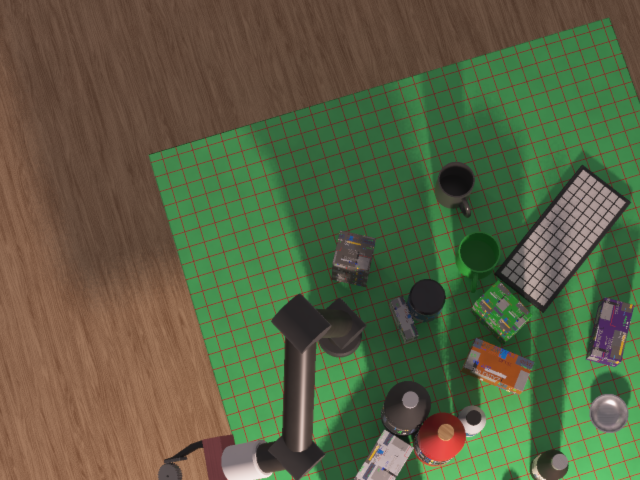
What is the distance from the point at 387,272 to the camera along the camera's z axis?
11.666 feet

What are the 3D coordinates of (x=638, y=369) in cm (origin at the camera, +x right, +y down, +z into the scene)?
(65.7, 26.7, 351.8)

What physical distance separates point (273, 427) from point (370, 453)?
0.216 metres

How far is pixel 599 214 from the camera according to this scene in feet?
11.705

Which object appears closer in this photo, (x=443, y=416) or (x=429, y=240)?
(x=443, y=416)

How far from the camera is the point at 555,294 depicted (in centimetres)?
353.4

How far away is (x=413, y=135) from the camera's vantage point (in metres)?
3.614

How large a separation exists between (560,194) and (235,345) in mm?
750

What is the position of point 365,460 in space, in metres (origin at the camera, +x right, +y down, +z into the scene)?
(0.091, 0.441, 3.412)

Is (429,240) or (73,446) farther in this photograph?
(73,446)

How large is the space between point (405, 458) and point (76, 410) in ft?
3.606

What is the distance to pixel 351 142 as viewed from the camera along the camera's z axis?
361.0 centimetres

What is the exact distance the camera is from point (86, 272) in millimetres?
4264

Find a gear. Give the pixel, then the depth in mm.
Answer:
(170, 472), 3170 mm

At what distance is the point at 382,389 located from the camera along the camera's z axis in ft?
11.509

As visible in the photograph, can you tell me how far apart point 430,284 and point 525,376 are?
26.7 cm

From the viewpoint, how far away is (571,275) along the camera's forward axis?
11.620ft

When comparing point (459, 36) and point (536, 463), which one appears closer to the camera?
point (536, 463)
